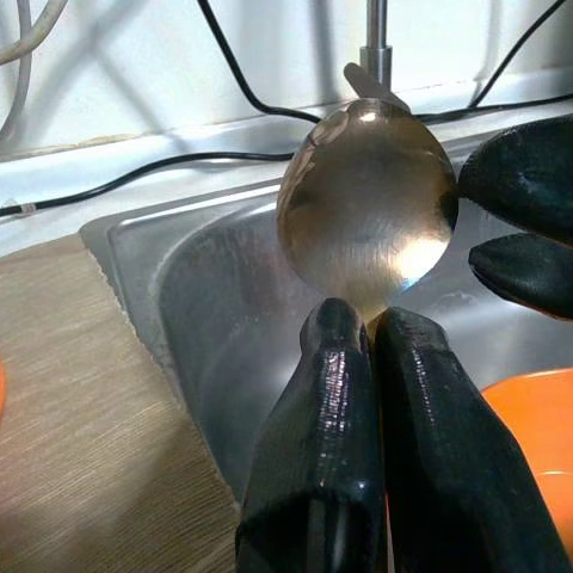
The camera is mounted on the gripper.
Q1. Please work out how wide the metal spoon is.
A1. 4.8 cm

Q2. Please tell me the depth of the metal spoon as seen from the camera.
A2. 11.5 cm

